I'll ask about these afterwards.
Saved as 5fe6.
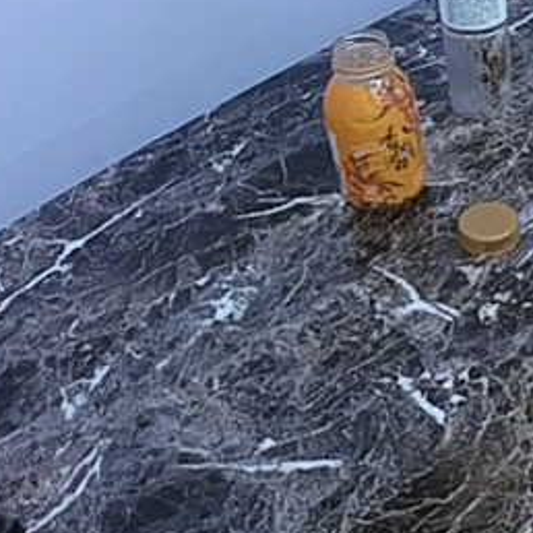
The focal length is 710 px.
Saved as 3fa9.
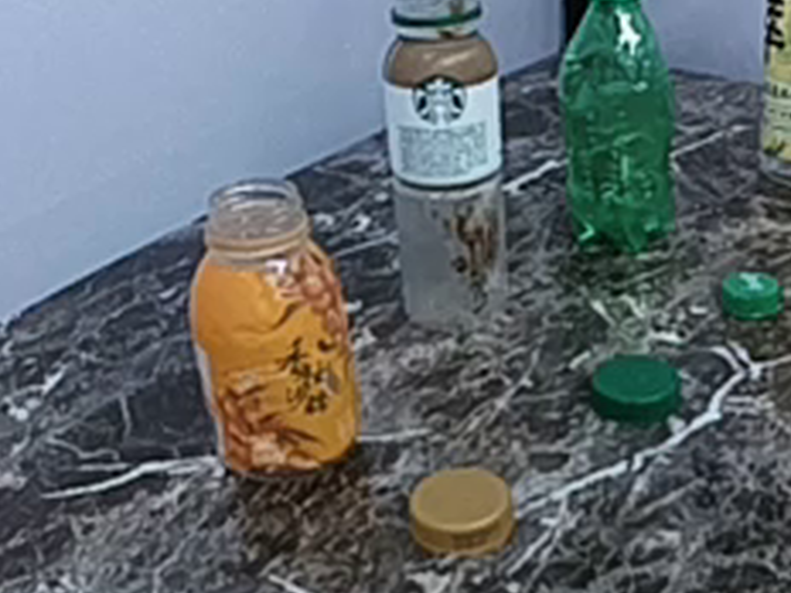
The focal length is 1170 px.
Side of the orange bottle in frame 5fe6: right.
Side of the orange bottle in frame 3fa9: left.
